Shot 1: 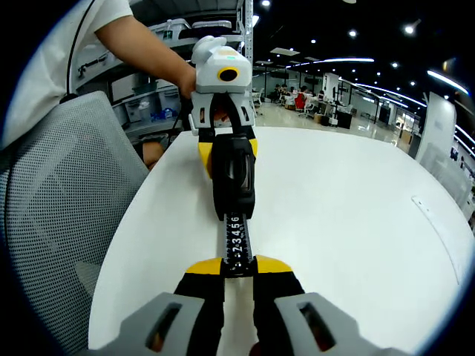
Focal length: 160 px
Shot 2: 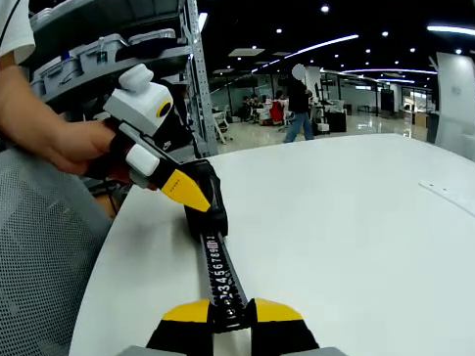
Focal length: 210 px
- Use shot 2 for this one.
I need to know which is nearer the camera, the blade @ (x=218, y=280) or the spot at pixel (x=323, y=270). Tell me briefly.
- Should be the blade @ (x=218, y=280).
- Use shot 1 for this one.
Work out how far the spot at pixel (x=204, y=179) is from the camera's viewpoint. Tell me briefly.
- Estimated at 25.7 centimeters.
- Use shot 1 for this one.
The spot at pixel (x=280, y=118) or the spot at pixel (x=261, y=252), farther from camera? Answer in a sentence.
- I'd go with the spot at pixel (x=280, y=118).
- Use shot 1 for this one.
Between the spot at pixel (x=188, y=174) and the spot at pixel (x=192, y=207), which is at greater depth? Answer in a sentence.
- The spot at pixel (x=188, y=174) is farther.
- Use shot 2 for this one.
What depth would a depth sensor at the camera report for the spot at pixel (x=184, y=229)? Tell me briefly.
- Depth: 27.2 centimeters.
